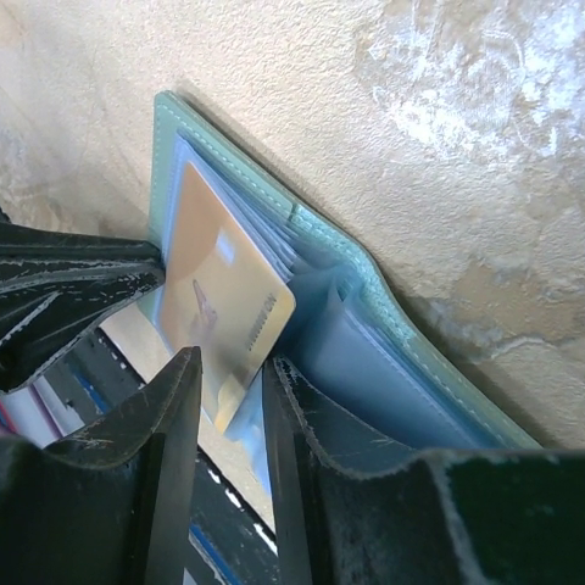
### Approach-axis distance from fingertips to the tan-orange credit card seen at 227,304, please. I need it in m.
0.007 m.

